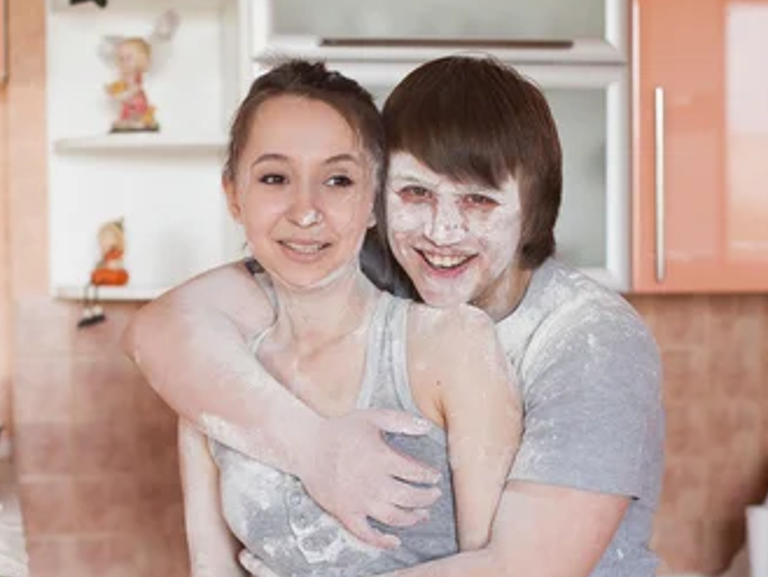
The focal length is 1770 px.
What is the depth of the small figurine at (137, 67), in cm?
307.2
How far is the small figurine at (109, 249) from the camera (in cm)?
310.7
